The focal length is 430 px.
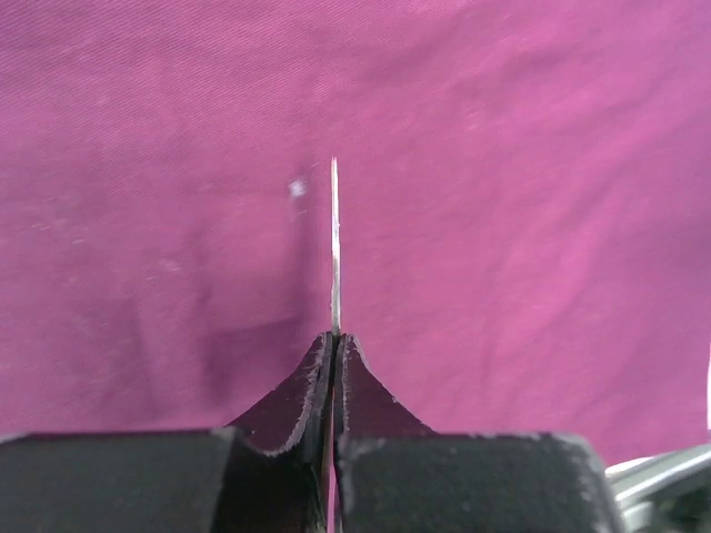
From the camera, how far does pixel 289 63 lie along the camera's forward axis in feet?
0.465

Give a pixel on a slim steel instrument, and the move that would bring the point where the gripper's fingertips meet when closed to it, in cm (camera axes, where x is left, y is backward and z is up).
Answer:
(334, 244), offset (0.2, -1.7, 3.4)

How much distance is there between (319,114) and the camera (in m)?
0.150

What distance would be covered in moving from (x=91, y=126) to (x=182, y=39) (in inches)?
1.47

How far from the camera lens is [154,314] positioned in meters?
0.147

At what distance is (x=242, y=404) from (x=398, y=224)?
0.306 ft

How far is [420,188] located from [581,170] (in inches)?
3.40

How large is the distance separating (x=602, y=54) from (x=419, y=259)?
12.2 centimetres

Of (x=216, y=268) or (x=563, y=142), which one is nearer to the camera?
(x=216, y=268)

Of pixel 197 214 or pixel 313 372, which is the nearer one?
pixel 313 372

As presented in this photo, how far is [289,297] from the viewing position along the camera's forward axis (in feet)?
0.536

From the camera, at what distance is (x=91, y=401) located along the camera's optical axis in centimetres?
14.6

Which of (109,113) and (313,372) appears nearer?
(313,372)

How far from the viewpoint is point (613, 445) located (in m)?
0.270

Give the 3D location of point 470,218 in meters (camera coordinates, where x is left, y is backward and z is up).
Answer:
(-0.046, -0.185, 0.022)

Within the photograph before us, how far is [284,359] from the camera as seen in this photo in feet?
0.556

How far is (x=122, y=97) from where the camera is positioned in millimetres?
127

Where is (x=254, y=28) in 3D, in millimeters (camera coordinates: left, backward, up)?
(34, -135, 76)
